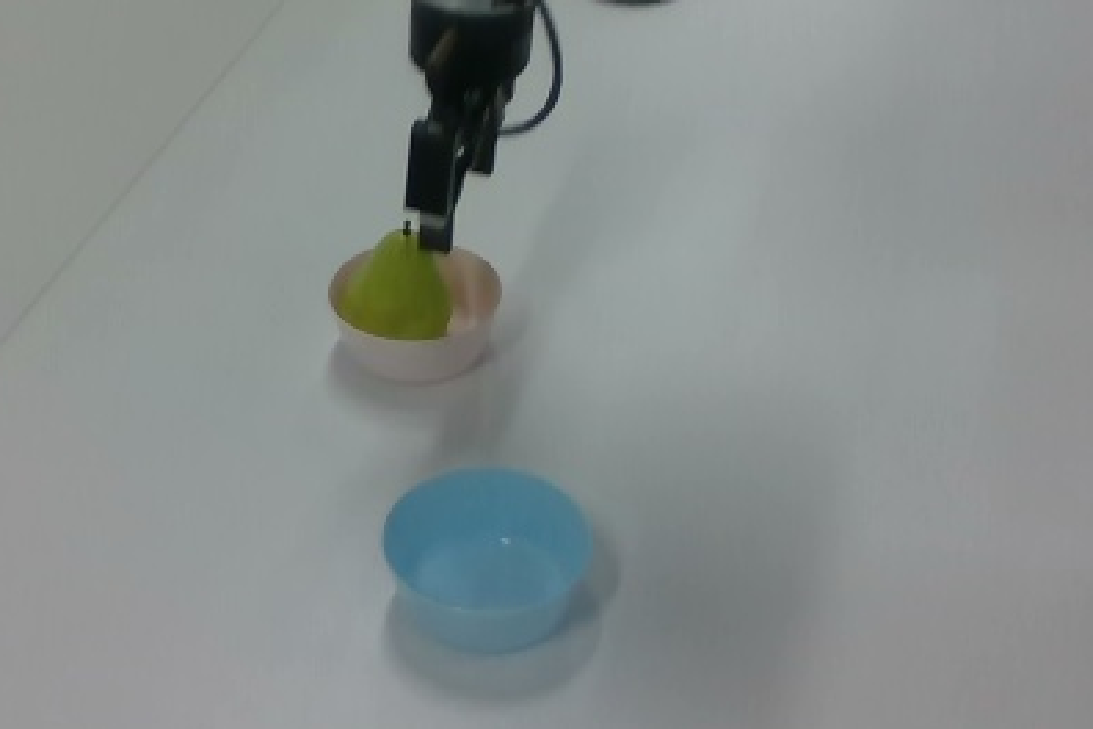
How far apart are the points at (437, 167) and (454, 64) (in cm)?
6.1
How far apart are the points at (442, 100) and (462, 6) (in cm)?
6.9
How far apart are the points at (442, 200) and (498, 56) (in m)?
0.09
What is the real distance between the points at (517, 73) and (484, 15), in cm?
4.5
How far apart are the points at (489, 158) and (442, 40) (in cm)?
15.4
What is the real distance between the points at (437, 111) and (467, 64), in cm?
3.8
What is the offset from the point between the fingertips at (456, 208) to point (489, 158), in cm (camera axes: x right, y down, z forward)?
2.4, -3.4, 2.1
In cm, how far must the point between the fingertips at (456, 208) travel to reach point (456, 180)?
7.4
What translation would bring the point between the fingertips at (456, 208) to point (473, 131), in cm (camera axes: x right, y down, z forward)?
0.4, -4.4, -7.4
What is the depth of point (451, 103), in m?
1.00
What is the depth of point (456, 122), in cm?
100.6
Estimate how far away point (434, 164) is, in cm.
99.5
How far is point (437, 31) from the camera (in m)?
0.98
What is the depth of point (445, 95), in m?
1.00
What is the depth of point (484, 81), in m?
0.99
